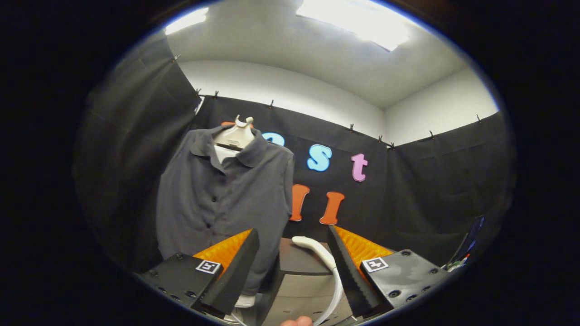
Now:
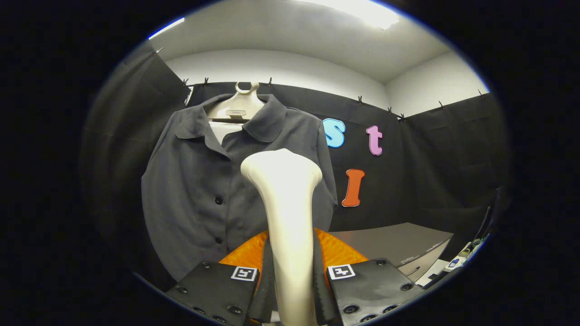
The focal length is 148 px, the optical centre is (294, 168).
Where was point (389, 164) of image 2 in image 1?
[371, 189]
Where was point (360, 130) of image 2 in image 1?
[346, 157]
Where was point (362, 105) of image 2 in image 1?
[352, 133]
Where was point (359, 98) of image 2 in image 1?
[350, 126]
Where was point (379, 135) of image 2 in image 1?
[365, 162]
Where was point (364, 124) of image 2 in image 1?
[351, 151]
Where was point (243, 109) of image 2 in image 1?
[238, 141]
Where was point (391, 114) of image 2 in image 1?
[380, 142]
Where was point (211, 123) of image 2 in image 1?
[215, 146]
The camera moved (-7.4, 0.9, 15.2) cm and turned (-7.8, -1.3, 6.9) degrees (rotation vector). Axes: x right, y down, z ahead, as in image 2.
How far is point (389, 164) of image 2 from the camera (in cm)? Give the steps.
Match in image 1: (371, 189)
Lens distortion: too large to triangulate
Depth by eye ≈ 113.8 cm
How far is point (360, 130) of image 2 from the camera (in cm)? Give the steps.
Match in image 1: (346, 157)
Lens distortion: too large to triangulate
Depth by eye ≈ 112.8 cm
